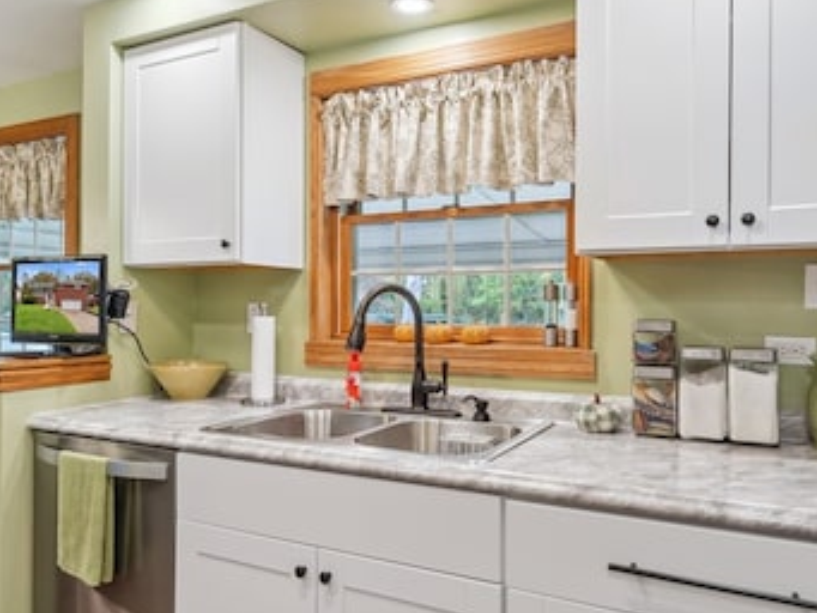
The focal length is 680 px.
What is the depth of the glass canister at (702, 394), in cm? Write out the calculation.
Edges: (702, 345), (702, 441)
True size ≈ 25.3 cm
Size in the image = 441 − 345 = 96 px
Distance = focal length × true size ÷ size in the image = 680 × 25.3 ÷ 96 = 179.2 cm
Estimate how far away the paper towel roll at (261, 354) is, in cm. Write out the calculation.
Edges: (263, 314), (263, 405)
True size ≈ 33.2 cm
Size in the image = 405 − 314 = 91 px
Distance = focal length × true size ÷ size in the image = 680 × 33.2 ÷ 91 = 248.1 cm
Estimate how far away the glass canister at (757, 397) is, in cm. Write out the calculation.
Edges: (754, 347), (754, 445)
True size ≈ 25.0 cm
Size in the image = 445 − 347 = 98 px
Distance = focal length × true size ÷ size in the image = 680 × 25.0 ÷ 98 = 173.5 cm
